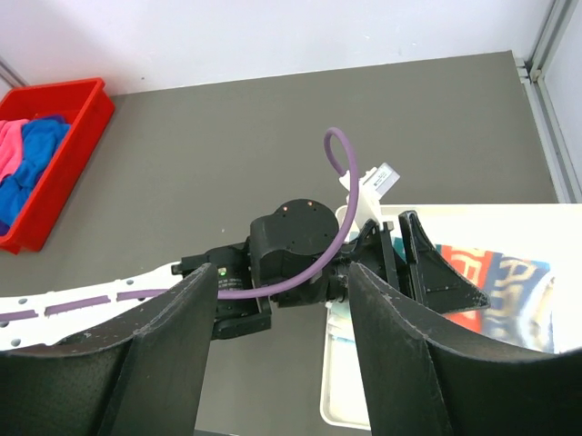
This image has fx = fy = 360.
Going by depth from the camera, is the point at [541, 77] the nearer one relative to the point at [458, 225]? (Y/N)
=> N.
Report the depth value at the point at [336, 182].
=> 61.9 centimetres.
Of the point at [264, 158] and the point at [406, 193], which has the smaller depth?
=> The point at [406, 193].
Is it the point at [526, 47] or the point at [176, 294] that's farther from the camera?
=> The point at [526, 47].
Straight-line distance, the point at [406, 193] to the point at [541, 77]?
=> 39.9 centimetres.
